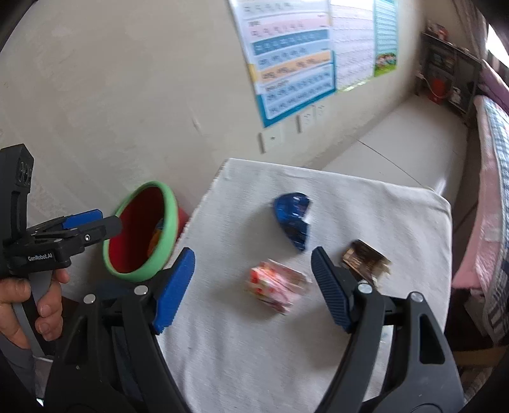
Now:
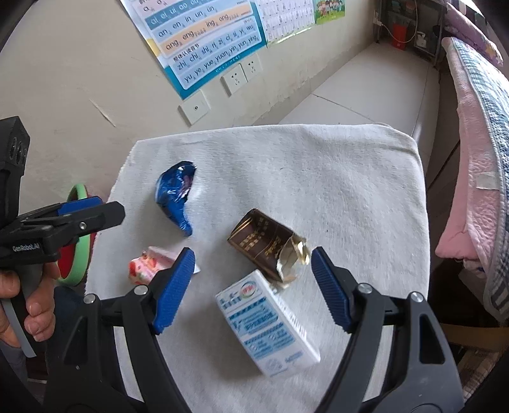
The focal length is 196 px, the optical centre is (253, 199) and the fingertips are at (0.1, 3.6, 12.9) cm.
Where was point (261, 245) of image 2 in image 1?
[363, 265]
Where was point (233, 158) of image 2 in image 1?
[336, 199]
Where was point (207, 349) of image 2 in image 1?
[306, 345]
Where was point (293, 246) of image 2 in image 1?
[383, 266]
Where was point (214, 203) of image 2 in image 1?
[321, 231]
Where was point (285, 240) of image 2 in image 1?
[378, 262]
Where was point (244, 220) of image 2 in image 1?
[350, 246]
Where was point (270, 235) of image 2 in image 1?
[368, 258]
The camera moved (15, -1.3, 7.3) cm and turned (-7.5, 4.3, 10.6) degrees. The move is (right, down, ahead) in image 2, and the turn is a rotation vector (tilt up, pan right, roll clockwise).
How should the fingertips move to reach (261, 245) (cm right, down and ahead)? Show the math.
Match in image 1: (363, 265)
Lens distortion: too large to triangulate
Depth: about 20.0 cm
Right of the camera = (x - centre x) * depth / focal length = (261 - 253) * 20.0 / 196 = 0.8 cm
Down from the camera = (y - centre y) * depth / focal length = (245 - 199) * 20.0 / 196 = 4.7 cm
Offset = (right, down, depth) - fingertips = (0.8, 4.7, 20.0) - (0.1, 3.6, 12.9) = (0.7, 1.1, 7.1) cm
Between the fingers? no
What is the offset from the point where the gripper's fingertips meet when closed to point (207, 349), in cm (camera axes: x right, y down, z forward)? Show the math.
Match in image 1: (306, 345)
Lens distortion: too large to triangulate
Depth: about 17.7 cm
Right of the camera: about -5.4 cm
Down from the camera: about 17.9 cm
Offset = (right, down, depth) - fingertips = (-5.4, 17.9, 17.7) - (0.1, 3.6, 12.9) = (-5.5, 14.3, 4.8) cm
Between the fingers? no
